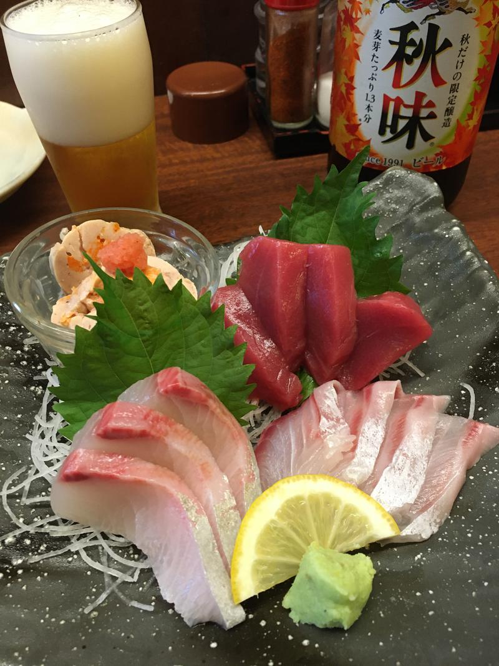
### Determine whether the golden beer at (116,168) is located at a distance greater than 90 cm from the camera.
Nope.

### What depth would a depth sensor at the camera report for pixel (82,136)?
Approximately 36.5 cm.

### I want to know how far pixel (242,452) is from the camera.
Approximately 28.6 cm.

